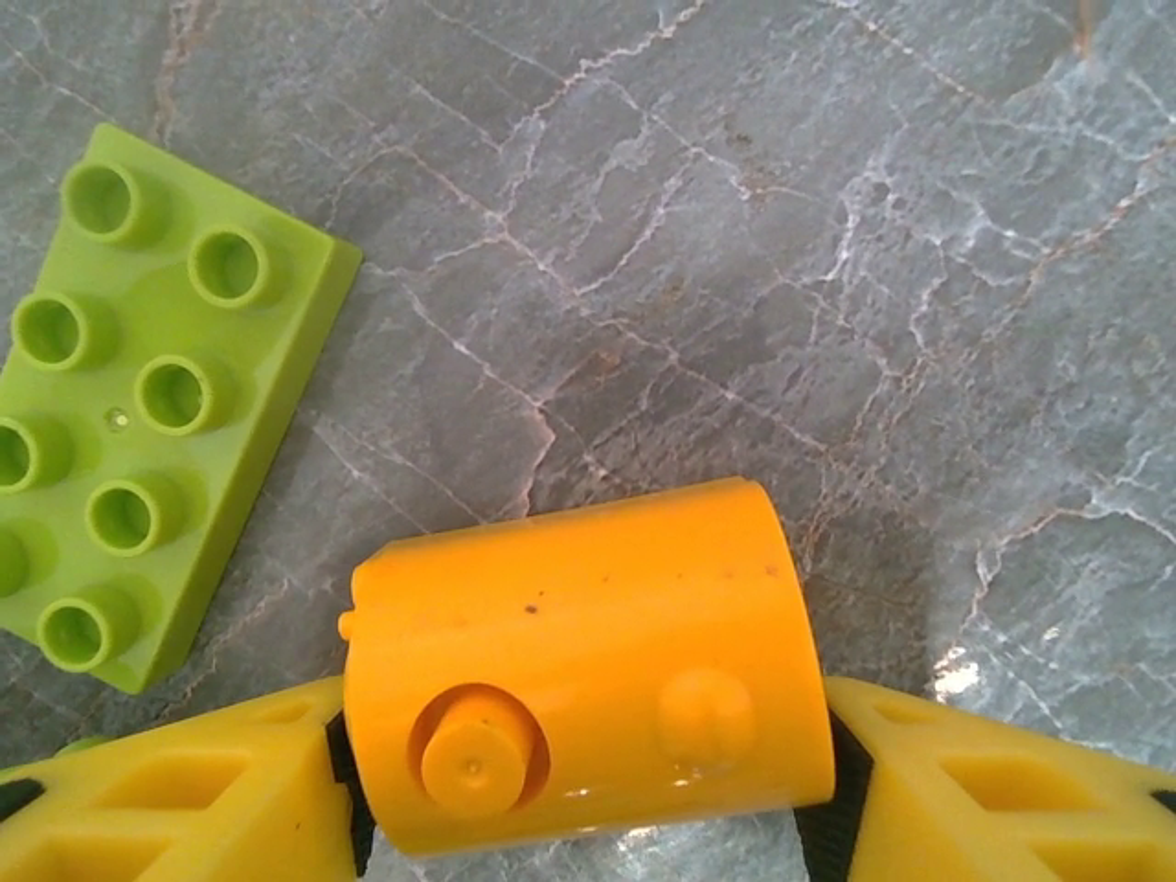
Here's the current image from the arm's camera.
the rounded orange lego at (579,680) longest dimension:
44 millimeters
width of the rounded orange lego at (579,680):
31 millimeters
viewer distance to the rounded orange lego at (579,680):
65 millimeters
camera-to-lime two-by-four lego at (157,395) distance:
85 millimeters
